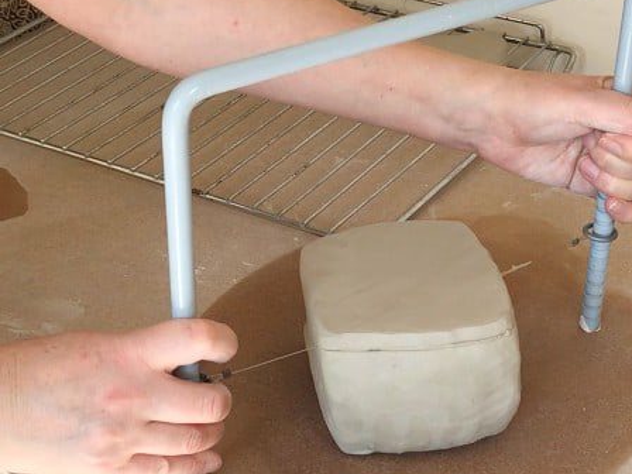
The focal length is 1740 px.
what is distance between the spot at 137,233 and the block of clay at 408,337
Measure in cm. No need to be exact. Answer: Close to 29 centimeters.
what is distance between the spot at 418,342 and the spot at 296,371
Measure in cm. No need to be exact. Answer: Close to 12 centimeters.
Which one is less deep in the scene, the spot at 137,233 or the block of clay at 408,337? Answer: The block of clay at 408,337 is closest.
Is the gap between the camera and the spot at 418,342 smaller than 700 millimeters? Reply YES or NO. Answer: NO
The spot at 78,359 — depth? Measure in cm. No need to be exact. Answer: The camera is 94 centimeters from the spot at 78,359.
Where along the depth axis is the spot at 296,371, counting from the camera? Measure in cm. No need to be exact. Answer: Around 107 centimeters.
